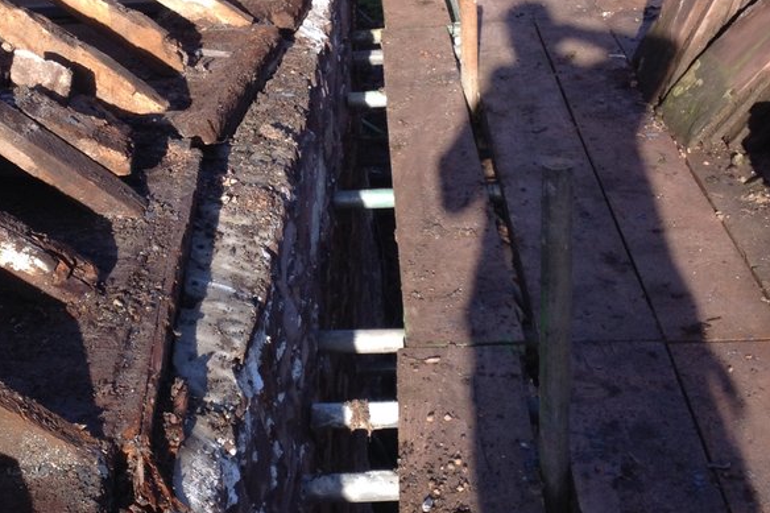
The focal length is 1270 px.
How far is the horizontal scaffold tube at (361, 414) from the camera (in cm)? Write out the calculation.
Opposite edges: (312, 415), (399, 417)
Actual span ≈ 21.0 cm
Span in pixels = √((399 − 312)² + (417 − 415)²) = 87 px
Distance = focal length × actual span / span in pixels = 1270 × 21.0 / 87 = 306.6 cm
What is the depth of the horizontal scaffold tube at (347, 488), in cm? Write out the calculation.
Opposite edges: (307, 487), (400, 487)
Actual span ≈ 20.9 cm
Span in pixels = 400 − 307 = 93 px
Distance = focal length × actual span / span in pixels = 1270 × 20.9 / 93 = 285.4 cm
